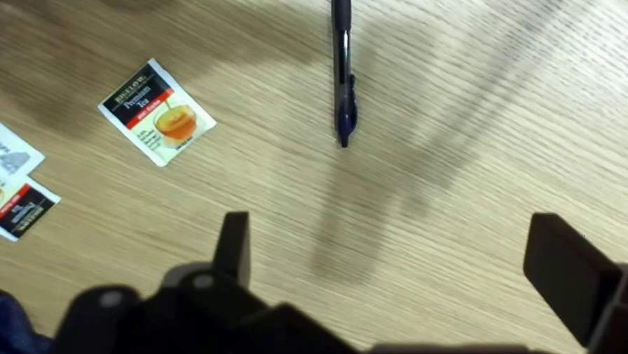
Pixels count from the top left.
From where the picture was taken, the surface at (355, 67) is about 0.368 m away.
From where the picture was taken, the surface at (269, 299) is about 0.461 m away.
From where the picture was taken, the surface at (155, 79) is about 0.355 m away.
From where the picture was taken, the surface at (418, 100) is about 0.386 m away.
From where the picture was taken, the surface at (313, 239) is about 0.435 m away.
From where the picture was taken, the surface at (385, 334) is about 0.495 m away.
